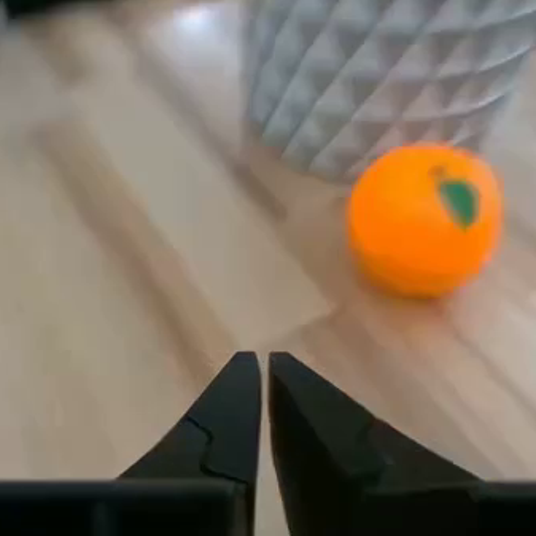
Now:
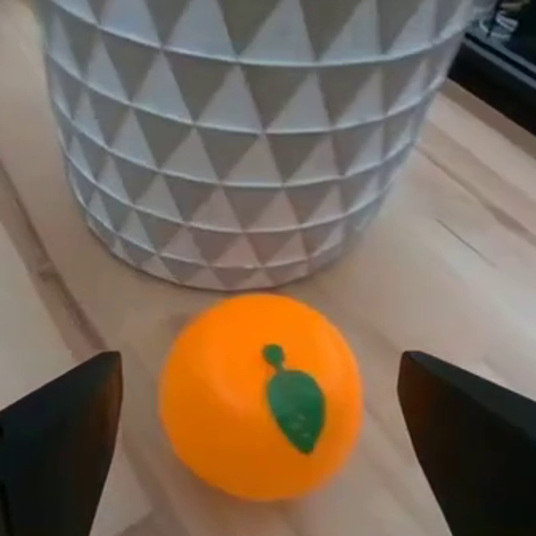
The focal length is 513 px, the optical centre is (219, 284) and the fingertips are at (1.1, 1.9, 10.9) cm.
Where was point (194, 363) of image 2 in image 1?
[377, 190]
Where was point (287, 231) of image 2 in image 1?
[429, 119]
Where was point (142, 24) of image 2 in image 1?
out of view
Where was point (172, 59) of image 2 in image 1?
out of view
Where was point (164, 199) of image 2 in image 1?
[339, 96]
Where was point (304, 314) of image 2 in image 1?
[455, 154]
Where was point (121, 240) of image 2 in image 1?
[296, 141]
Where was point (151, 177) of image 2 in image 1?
[332, 77]
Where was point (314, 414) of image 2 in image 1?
[471, 202]
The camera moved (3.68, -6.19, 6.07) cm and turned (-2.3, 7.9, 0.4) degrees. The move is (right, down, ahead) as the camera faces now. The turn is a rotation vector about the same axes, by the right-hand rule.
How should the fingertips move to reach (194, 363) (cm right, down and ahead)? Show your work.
Match in image 1: (377, 190)
Lens distortion: small
With the camera's turn undone = (377, 190) rotated by (2.3, -7.9, -0.4) degrees = (302, 171)
Shift in y = 171 - 363 = -192 px
Pixels from centre = 171 - 284 = -113 px
Depth = (focal length * move down - pixels from centre * move ahead) / shift = (513 * (-6.19) - (-113) * 6.07) / (-192) = (-3175.47 - (-685.91)) / (-192) = -2489.56 / (-192) = 13.0 cm
Right of the camera = (x - centre x) * depth / focal length = (194 - 219) * 13.0 / 513 = -0.6 cm
Down from the camera = (y - centre y) * depth / focal length = (363 - 284) * 13.0 / 513 = 2.0 cm
From the fingertips = (right, down, depth) - fingertips = (-0.6, 2.0, 13.0) - (1.1, 1.9, 10.9) = (-1.7, 0.1, 2.1) cm
Would the fingertips close on that exact spot? no
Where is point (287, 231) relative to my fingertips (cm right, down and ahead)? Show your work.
Match in image 1: (429, 119)
Lens distortion: small
With the camera's turn undone = (429, 119) rotated by (2.3, -7.9, -0.4) degrees = (351, 103)
Shift in y = 103 - 231 = -128 px
Pixels from centre = 103 - 284 = -181 px
Depth = (focal length * move down - pixels from centre * move ahead) / shift = (513 * (-6.19) - (-181) * 6.07) / (-128) = (-3175.47 - (-1098.67)) / (-128) = -2076.8 / (-128) = 16.2 cm
Right of the camera = (x - centre x) * depth / focal length = (287 - 219) * 16.2 / 513 = 2.1 cm
Down from the camera = (y - centre y) * depth / focal length = (231 - 284) * 16.2 / 513 = -1.7 cm
From the fingertips = (right, down, depth) - fingertips = (2.1, -1.7, 16.2) - (1.1, 1.9, 10.9) = (1.0, -3.6, 5.3) cm
Would the fingertips close on that exact spot? no
